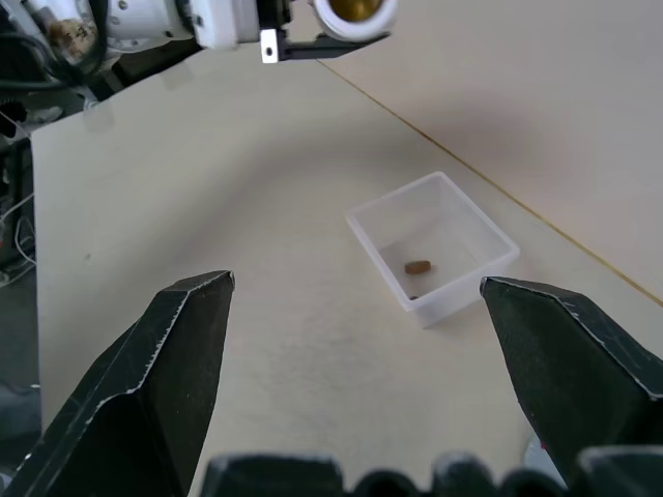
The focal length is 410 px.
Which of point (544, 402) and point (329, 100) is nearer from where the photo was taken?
point (544, 402)

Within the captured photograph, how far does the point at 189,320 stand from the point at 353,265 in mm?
235

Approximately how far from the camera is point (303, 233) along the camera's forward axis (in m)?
0.34

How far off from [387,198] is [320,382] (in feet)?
0.48

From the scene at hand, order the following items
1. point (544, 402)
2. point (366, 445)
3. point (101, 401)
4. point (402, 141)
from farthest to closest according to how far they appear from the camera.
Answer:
point (402, 141) > point (366, 445) > point (544, 402) > point (101, 401)

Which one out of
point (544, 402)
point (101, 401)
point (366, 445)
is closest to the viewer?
point (101, 401)

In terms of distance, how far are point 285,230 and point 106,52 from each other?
17.5 cm

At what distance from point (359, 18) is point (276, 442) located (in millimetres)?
250

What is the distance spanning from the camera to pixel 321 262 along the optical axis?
31.4 cm

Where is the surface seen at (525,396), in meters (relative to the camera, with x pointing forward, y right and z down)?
(0.085, 0.042, 0.031)

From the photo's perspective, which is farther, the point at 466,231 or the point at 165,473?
the point at 466,231

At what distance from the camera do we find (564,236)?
0.898 ft

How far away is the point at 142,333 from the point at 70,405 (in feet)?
0.04

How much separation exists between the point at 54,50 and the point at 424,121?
295 millimetres

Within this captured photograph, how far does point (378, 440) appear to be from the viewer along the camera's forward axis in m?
0.23

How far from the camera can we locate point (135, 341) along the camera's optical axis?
0.213 feet

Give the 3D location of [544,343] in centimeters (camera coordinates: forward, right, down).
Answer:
(7.8, 4.2, 1.9)

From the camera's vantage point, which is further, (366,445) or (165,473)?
(366,445)

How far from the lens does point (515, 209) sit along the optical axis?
0.972 ft

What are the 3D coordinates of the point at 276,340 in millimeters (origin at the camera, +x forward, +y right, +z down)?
(283, -36, 65)

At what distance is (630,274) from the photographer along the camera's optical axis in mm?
247

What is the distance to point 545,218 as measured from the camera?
28.5 cm

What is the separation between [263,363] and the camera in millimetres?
273
